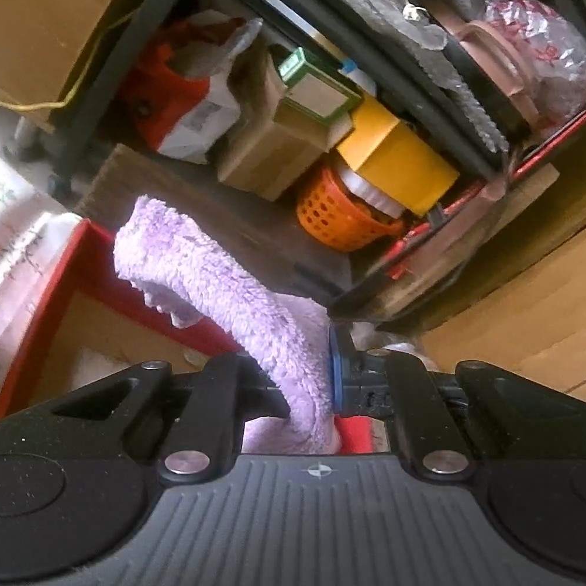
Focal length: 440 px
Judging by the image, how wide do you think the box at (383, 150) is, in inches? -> 4.3 inches or so.
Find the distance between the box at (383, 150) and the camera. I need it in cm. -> 68.6 centimetres, roughly.
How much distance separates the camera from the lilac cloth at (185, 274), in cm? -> Maybe 9.8 centimetres.
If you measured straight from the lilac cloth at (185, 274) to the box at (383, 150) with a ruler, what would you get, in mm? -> roughly 619 millimetres
